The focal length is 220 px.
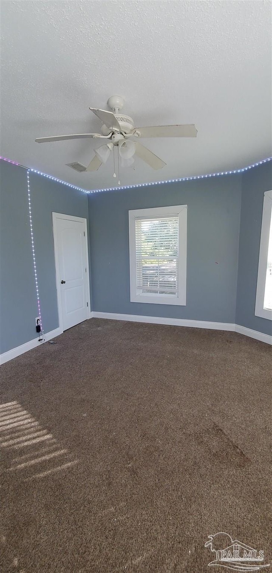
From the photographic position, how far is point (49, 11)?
3.64 ft

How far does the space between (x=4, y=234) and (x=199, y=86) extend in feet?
8.50

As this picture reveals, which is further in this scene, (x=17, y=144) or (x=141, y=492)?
(x=17, y=144)

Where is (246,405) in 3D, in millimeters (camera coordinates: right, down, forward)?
(1019, 1094, 2037)

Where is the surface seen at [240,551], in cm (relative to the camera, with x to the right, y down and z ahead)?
(50, 126, 105)

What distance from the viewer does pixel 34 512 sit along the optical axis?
4.01 feet

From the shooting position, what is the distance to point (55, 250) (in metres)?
3.64

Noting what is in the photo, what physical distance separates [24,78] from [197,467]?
286 cm

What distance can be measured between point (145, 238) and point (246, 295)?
199 centimetres

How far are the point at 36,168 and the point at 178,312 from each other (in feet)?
10.6

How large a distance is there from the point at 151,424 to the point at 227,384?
3.29ft

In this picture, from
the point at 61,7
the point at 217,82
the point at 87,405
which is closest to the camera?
the point at 61,7

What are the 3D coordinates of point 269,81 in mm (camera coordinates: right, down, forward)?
(940, -1449, 1561)

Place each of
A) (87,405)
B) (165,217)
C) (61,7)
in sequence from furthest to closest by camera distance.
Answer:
(165,217), (87,405), (61,7)

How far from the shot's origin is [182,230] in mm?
3828

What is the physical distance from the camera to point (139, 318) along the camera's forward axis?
14.5 ft

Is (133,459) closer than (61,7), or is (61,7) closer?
(61,7)

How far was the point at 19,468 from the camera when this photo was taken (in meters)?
1.48

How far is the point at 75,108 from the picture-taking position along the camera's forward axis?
180cm

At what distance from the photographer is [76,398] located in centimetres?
218

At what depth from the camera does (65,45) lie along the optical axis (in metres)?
1.28

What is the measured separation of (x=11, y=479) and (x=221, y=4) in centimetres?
290

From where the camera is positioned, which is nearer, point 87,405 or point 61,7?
point 61,7
